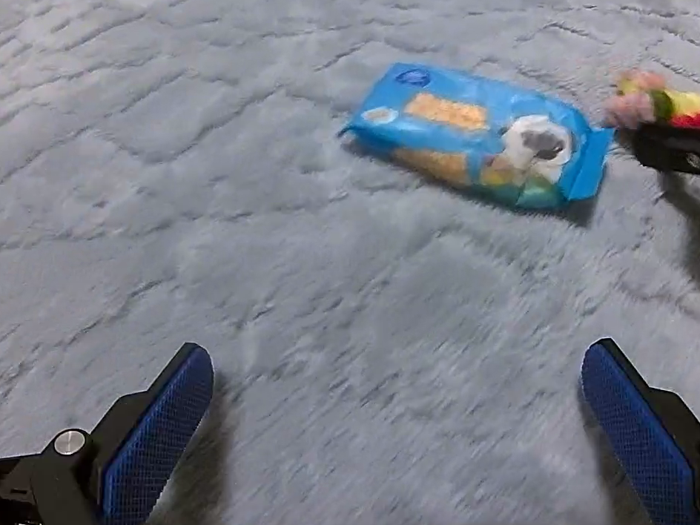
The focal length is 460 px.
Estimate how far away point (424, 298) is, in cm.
13.4
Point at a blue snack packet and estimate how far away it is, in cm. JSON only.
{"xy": [486, 146], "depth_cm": 15.6}
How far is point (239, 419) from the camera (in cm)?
10.9
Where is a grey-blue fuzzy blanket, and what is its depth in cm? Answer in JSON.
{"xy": [176, 110], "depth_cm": 19.0}
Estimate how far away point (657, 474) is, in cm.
6.6
